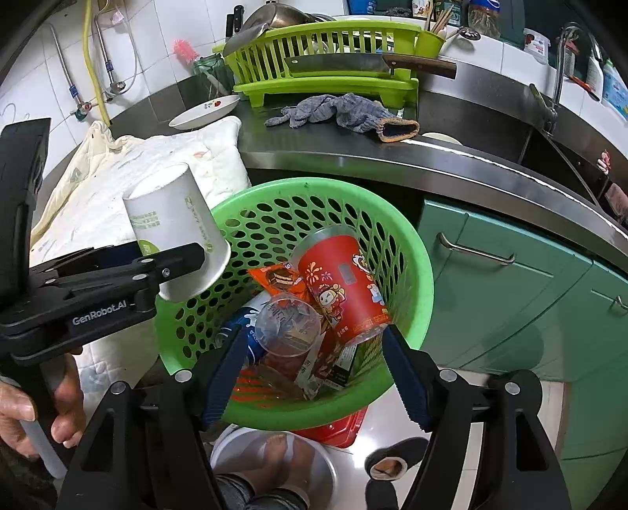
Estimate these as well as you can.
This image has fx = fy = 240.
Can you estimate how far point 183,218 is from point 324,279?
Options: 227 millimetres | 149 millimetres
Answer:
149 millimetres
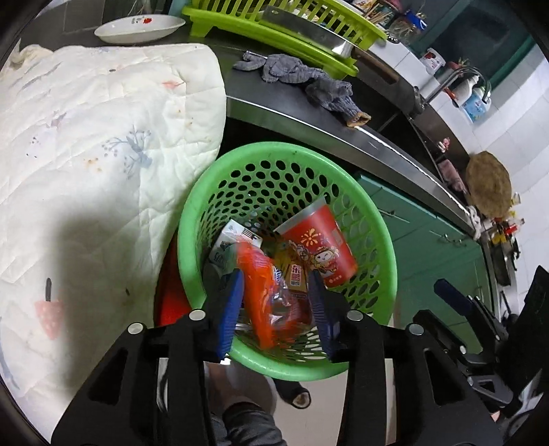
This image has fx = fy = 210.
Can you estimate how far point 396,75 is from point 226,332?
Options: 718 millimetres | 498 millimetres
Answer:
498 millimetres
